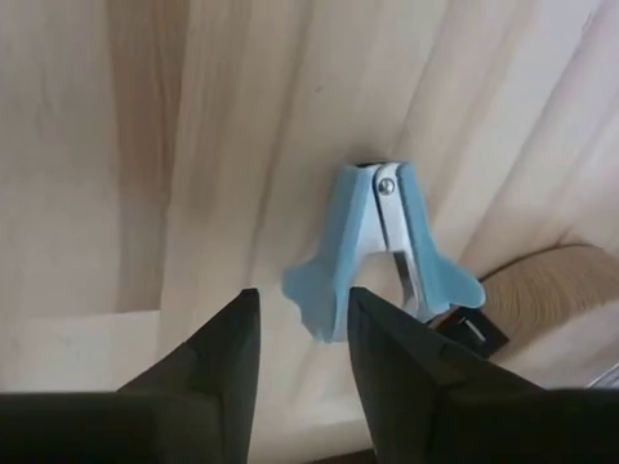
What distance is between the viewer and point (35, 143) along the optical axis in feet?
0.282

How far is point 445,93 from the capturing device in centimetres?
12.1

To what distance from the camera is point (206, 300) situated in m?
0.129

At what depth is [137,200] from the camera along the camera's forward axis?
102 mm

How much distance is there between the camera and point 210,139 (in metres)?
0.101

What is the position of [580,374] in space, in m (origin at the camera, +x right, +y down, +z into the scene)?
(0.115, 0.061, 0.187)

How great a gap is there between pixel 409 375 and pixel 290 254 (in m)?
0.065

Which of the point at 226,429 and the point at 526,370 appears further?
the point at 526,370

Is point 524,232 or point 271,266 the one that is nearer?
point 271,266

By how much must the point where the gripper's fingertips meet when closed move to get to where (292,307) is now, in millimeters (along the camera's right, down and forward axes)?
(-6, 7, 36)

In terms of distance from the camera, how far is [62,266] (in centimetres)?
10.4

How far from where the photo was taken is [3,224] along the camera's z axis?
0.092 meters

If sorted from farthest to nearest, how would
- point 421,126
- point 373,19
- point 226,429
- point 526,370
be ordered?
point 526,370, point 421,126, point 373,19, point 226,429

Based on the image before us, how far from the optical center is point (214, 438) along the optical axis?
0.050 meters

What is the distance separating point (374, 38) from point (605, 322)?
0.144 meters

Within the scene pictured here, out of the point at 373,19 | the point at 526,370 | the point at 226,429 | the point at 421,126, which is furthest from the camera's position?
the point at 526,370

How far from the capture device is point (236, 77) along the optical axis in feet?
0.315

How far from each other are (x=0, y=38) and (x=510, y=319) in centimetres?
17.6

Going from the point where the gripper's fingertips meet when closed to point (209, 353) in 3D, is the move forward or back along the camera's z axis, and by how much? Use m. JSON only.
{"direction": "back", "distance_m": 0.043}

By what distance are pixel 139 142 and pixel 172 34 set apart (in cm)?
2.5

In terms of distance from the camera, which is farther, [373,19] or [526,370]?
[526,370]

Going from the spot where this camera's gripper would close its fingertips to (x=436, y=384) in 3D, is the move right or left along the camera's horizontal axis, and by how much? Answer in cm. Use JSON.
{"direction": "right", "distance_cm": 1.9}

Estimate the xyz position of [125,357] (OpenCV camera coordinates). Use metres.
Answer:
(-0.059, 0.041, 0.129)

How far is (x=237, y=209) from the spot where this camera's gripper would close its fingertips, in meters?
0.033

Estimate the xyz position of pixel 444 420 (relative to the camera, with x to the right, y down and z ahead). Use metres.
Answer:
(0.020, 0.028, 0.063)

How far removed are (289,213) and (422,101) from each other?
0.159 ft

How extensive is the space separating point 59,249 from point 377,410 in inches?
3.36
